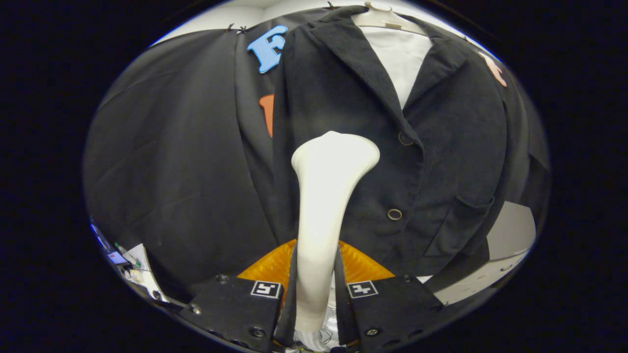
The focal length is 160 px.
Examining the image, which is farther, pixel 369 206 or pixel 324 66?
pixel 369 206

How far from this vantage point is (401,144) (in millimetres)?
178

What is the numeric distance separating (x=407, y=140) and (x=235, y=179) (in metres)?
0.85

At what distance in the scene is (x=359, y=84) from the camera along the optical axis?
0.16 m

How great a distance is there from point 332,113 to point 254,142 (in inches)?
25.61

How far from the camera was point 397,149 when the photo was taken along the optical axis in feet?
0.61

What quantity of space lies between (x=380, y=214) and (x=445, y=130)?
0.18m

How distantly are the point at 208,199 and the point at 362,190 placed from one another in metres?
0.80

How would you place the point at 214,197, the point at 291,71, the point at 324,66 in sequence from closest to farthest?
the point at 324,66 < the point at 291,71 < the point at 214,197

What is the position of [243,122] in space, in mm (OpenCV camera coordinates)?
(-394, -339, 708)

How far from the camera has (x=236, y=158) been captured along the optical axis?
0.77 metres

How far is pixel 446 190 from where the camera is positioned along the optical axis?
0.18 metres

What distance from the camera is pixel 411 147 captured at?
173 mm

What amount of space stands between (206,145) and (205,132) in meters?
0.08

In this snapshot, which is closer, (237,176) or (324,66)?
(324,66)

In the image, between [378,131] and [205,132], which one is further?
[205,132]

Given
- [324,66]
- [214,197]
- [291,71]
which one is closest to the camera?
[324,66]

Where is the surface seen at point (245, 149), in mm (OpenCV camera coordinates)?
(-409, -190, 801)

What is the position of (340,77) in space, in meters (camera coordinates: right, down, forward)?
(0.030, -0.158, 0.169)

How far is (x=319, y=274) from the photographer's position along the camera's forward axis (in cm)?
10.1

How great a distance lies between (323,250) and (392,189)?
150 millimetres

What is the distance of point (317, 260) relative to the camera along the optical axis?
10.6 cm

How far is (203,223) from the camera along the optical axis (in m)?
0.67
